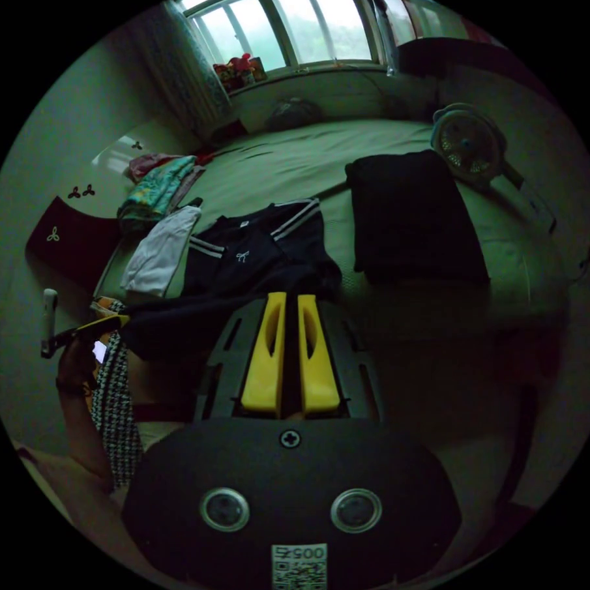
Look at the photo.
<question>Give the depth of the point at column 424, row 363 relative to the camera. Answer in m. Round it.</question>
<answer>0.28m</answer>
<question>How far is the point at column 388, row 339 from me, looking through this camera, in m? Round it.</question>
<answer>0.32m</answer>
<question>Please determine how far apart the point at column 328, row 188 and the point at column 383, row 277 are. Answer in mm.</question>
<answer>380mm</answer>
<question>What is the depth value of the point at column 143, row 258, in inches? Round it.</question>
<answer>24in</answer>
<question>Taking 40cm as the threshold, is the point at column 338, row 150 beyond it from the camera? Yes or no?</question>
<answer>yes</answer>
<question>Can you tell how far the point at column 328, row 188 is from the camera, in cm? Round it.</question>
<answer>53cm</answer>
